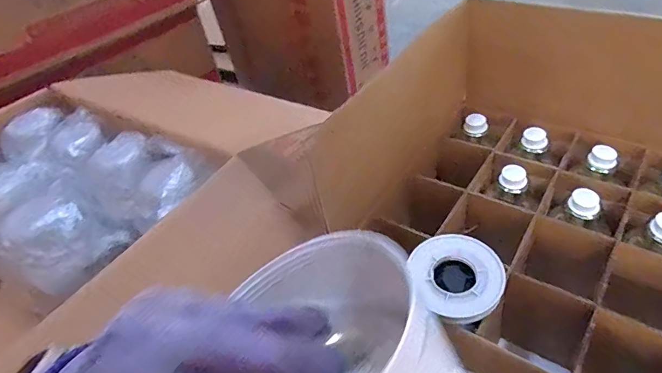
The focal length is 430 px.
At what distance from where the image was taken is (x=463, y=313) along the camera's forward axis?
0.532 meters

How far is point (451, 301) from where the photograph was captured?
54.5 centimetres

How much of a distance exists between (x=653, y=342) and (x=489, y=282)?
0.199 metres

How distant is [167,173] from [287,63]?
90.7 cm

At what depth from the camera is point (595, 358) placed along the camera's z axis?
0.565 m

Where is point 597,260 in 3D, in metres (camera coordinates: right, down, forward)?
(0.389, 0.107, 0.604)

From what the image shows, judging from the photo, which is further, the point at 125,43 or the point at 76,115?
the point at 125,43

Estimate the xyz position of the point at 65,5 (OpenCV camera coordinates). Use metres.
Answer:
(-0.574, -0.400, 0.990)

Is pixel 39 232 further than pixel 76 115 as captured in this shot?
No

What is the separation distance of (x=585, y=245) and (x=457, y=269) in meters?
0.205

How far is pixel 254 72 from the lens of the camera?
155.1 centimetres

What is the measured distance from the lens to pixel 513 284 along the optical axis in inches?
24.28

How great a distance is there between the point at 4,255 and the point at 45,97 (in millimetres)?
366

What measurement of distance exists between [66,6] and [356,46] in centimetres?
71.2

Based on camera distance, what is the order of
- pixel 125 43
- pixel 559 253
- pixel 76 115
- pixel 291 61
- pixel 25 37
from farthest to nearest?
pixel 291 61
pixel 125 43
pixel 25 37
pixel 76 115
pixel 559 253

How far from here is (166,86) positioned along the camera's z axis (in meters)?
0.992

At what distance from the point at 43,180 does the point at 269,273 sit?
583mm

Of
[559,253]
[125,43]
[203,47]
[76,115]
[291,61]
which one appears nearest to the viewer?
[559,253]

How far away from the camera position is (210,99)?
101.0cm

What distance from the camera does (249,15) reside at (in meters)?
1.388

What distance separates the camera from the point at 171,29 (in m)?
1.124

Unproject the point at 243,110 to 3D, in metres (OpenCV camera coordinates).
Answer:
(-0.197, -0.180, 1.024)

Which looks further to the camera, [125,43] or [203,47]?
[203,47]
